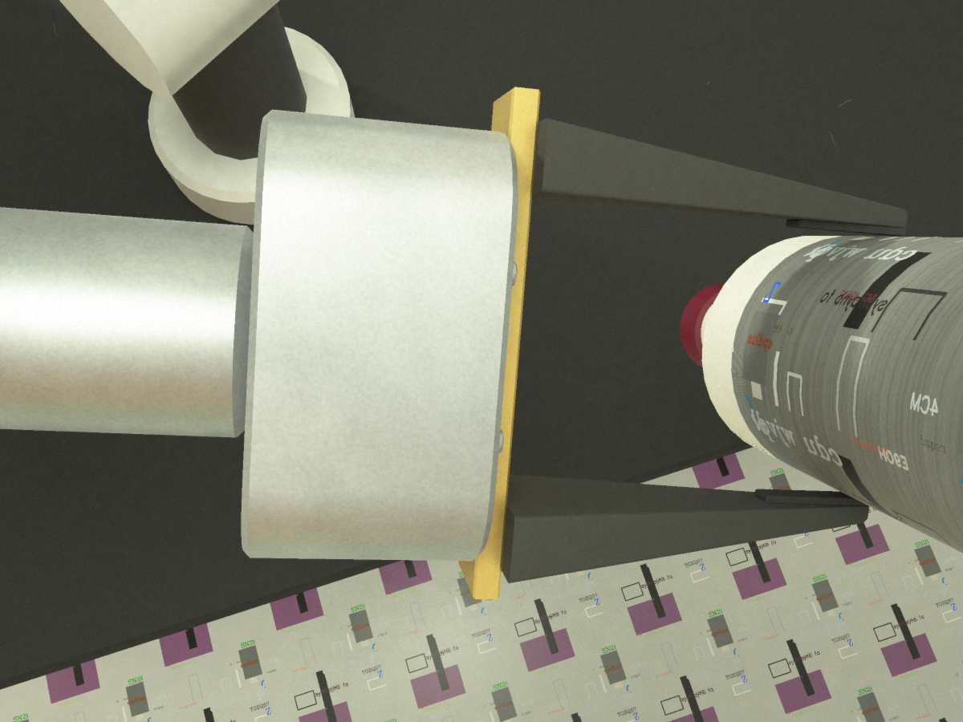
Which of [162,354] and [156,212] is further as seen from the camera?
[156,212]

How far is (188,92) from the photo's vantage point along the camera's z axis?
0.421 metres

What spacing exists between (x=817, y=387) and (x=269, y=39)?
0.304 m

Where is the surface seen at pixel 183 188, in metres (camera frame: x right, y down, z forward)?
(-0.155, -0.089, 0.489)

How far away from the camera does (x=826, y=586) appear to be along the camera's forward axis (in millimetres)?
1306

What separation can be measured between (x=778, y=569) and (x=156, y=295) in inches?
49.90

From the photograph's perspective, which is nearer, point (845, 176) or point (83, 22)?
point (83, 22)

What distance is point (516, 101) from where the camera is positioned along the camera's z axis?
0.632 feet

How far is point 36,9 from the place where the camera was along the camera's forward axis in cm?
54.1

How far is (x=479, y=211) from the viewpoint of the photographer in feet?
0.584

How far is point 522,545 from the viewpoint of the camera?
0.198 metres

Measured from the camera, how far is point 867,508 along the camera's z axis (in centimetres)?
22.8

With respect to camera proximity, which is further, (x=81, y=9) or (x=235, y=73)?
(x=235, y=73)

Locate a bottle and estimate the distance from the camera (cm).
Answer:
[846,367], 18.9 cm

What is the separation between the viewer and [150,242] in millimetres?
182

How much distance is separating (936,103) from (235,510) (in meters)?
0.439

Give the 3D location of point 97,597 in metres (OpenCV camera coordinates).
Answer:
(-0.185, 0.114, 0.454)

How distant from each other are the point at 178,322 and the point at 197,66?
228mm
